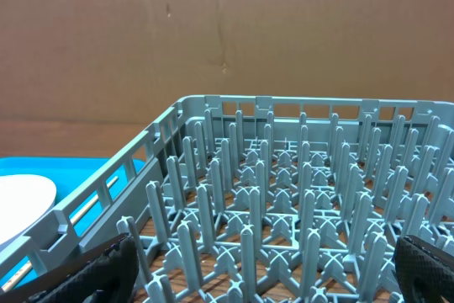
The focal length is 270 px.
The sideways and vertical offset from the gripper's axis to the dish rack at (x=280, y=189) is 1.8 cm right and 13.1 cm down.
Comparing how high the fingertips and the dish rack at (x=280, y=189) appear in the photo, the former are lower.
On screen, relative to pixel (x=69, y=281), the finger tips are higher.
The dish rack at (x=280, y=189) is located 27.7 cm from the end effector's fingertips.
